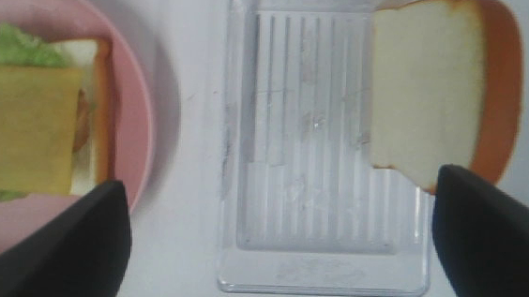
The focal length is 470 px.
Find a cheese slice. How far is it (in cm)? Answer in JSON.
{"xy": [23, 106], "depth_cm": 30.5}
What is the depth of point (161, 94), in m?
0.340
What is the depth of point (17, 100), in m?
0.306
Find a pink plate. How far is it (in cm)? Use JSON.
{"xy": [36, 4], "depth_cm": 33.4}
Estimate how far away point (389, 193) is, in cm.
34.1
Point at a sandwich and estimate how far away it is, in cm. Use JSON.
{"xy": [40, 92], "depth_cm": 30.5}
